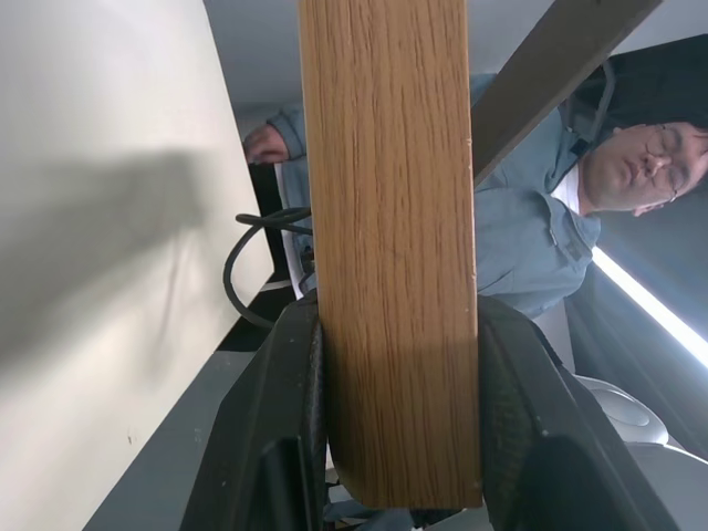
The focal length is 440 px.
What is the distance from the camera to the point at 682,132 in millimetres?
824

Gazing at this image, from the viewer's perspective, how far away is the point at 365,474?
77mm

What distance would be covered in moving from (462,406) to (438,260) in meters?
0.025

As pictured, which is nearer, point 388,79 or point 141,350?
point 388,79

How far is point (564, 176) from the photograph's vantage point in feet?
2.927

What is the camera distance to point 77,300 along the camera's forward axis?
0.686 feet

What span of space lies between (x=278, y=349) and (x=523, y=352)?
0.039 metres

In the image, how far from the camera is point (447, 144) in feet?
0.247

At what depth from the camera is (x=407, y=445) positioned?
0.076 metres

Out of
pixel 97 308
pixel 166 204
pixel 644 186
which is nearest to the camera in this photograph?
pixel 97 308

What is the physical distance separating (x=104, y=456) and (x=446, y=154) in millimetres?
215

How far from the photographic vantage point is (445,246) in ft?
0.245

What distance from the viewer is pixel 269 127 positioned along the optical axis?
33.92 inches

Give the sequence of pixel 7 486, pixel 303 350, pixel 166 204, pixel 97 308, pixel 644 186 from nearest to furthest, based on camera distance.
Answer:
pixel 303 350, pixel 7 486, pixel 97 308, pixel 166 204, pixel 644 186

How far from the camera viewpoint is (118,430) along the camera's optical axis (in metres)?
0.219

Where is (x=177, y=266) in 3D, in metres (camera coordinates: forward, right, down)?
(0.337, -0.137, -0.001)

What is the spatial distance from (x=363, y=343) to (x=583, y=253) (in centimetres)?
95.2

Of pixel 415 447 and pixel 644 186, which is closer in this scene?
pixel 415 447

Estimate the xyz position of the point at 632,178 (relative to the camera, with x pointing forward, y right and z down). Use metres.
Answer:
(0.852, 0.551, -0.177)

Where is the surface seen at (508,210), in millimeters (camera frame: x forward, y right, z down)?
(853, 303, -112)

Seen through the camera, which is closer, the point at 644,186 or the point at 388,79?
the point at 388,79

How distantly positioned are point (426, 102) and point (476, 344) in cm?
4.3

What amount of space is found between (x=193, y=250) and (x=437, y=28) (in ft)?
1.111
